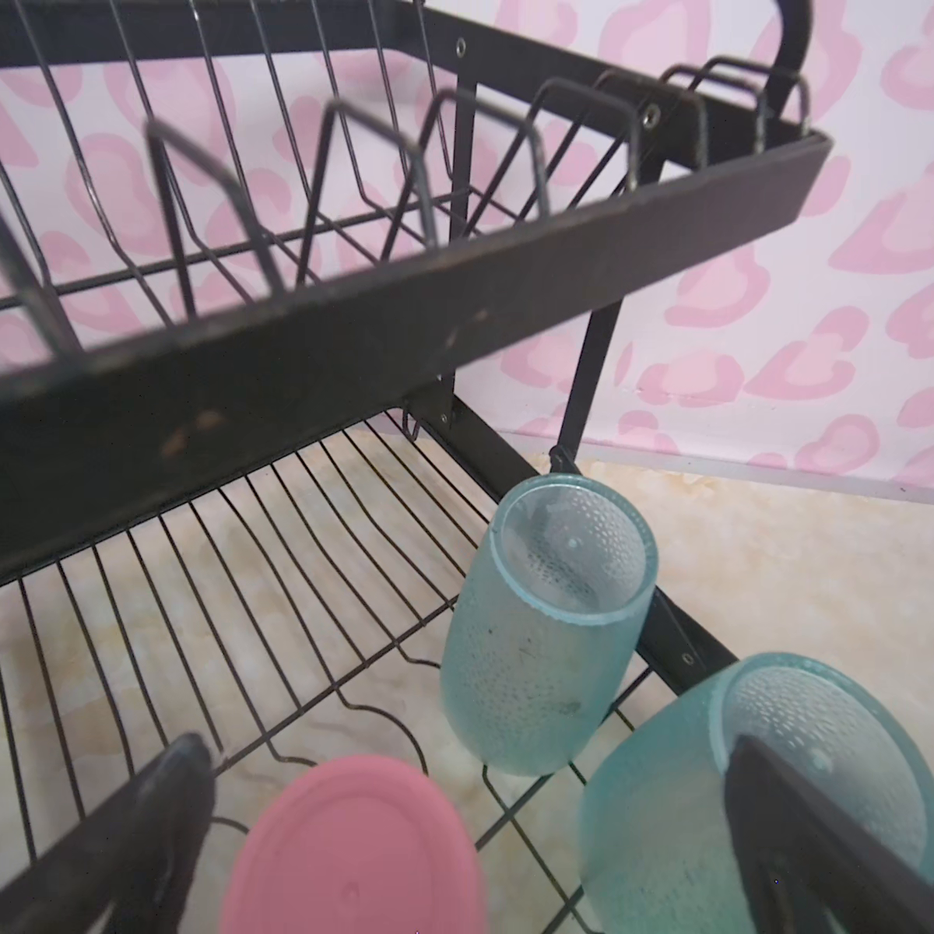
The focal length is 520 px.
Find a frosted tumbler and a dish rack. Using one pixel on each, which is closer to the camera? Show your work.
Frosted tumbler: at (553, 605), depth ≈ 16.4 cm
Dish rack: at (121, 510), depth ≈ 5.6 cm
Comparison: 5.6 < 16.4
Closer: dish rack
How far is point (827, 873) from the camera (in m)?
0.067
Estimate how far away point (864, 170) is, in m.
0.296
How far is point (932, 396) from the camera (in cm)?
38.4
